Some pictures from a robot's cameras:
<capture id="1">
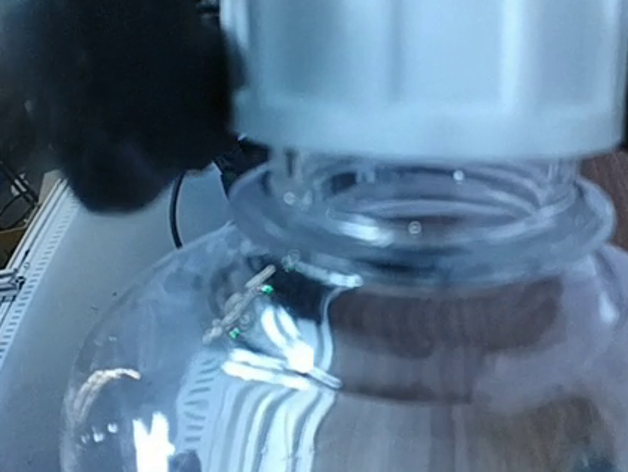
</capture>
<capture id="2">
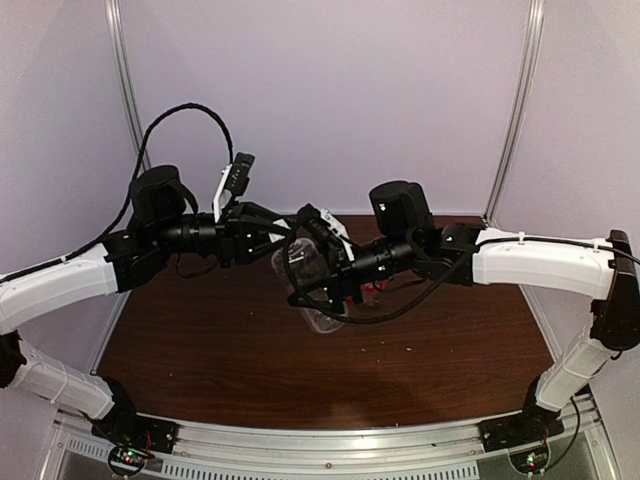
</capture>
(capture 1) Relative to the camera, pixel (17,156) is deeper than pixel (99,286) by 2.441 m.
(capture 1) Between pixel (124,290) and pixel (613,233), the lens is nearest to pixel (613,233).
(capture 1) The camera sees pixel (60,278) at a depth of 0.660 m.
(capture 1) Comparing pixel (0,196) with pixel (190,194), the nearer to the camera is pixel (190,194).
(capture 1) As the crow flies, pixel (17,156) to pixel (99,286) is 3.072 m.
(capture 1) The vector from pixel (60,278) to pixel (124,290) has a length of 0.145 m.
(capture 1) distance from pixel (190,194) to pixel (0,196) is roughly 2.574 m
